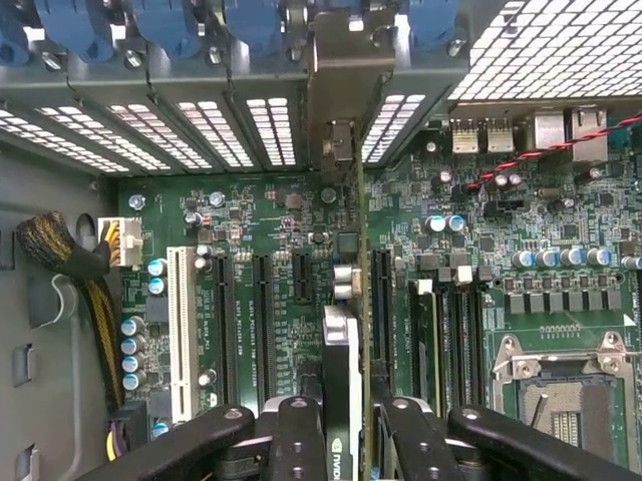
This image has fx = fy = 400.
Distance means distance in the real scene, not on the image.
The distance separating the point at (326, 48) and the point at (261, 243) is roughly 12.5 cm.
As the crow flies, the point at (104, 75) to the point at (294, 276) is 12.7 cm.
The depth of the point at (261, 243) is 20.8 cm.
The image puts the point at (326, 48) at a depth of 9.7 cm.
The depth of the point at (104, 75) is 9.9 cm.
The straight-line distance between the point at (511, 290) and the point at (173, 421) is 18.6 cm.
